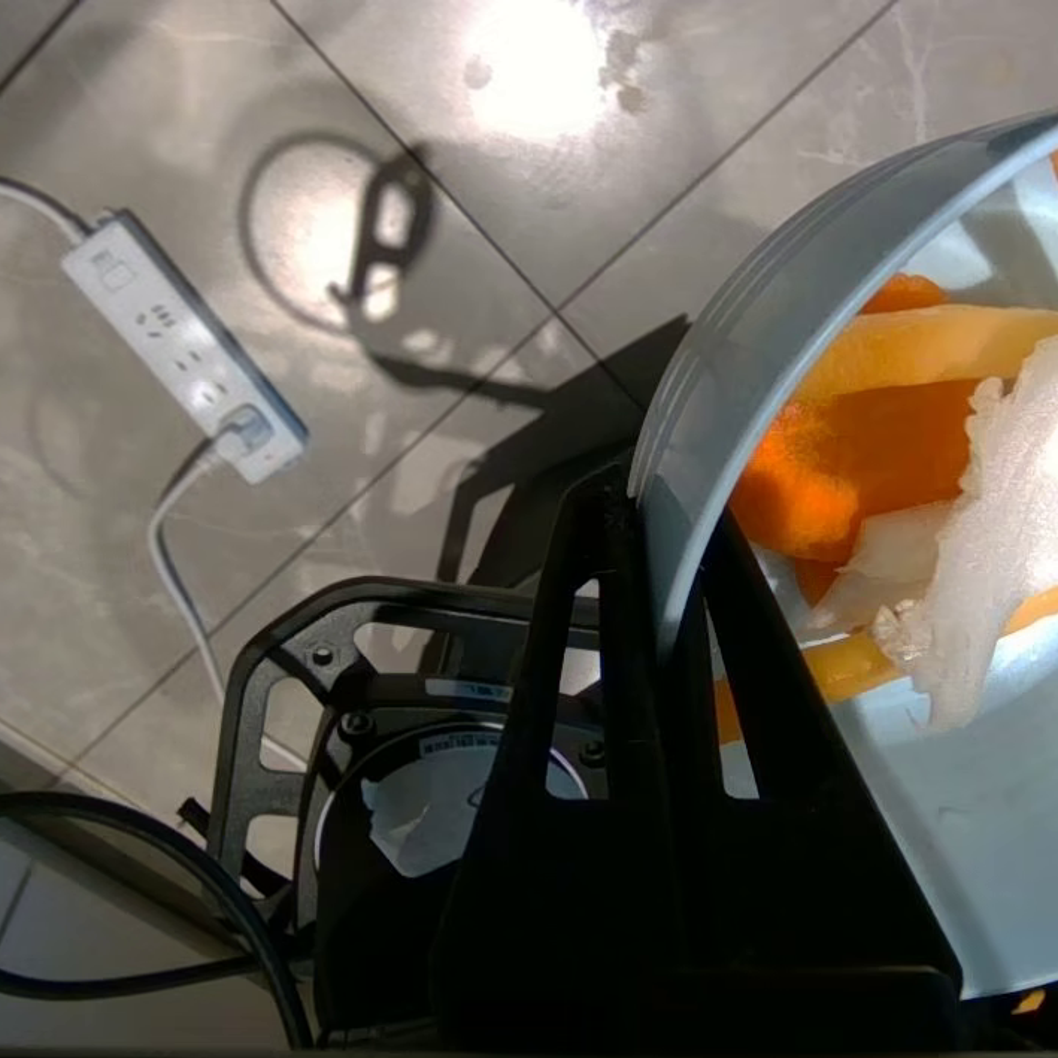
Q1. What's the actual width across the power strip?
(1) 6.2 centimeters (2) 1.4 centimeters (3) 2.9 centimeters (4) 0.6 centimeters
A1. (1)

